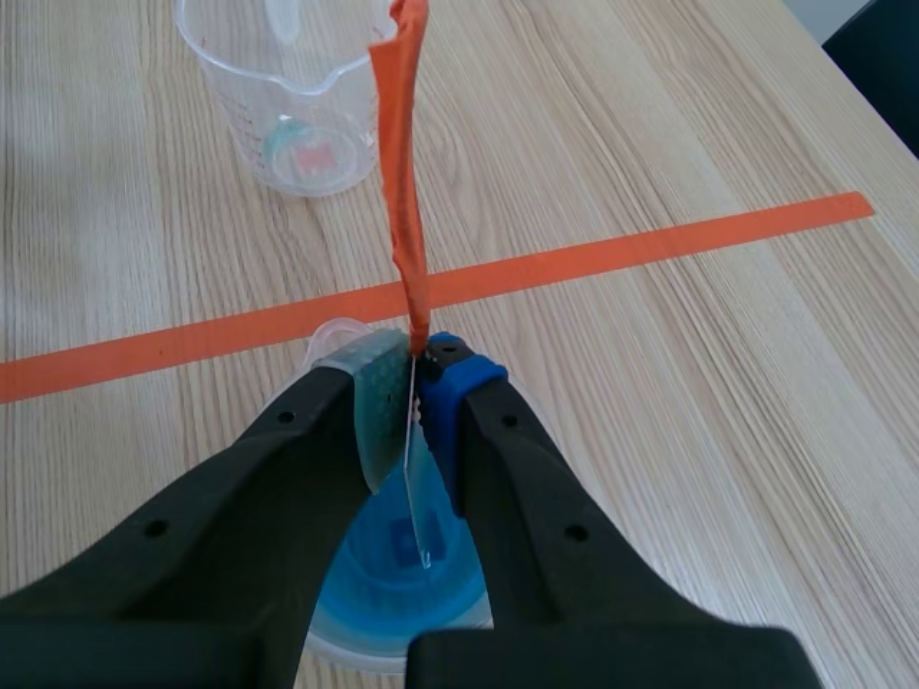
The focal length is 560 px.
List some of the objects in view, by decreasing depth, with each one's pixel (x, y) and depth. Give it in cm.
1. orange tape strip: [63, 371]; 25.3 cm
2. clear plastic measuring cup: [272, 118]; 24.6 cm

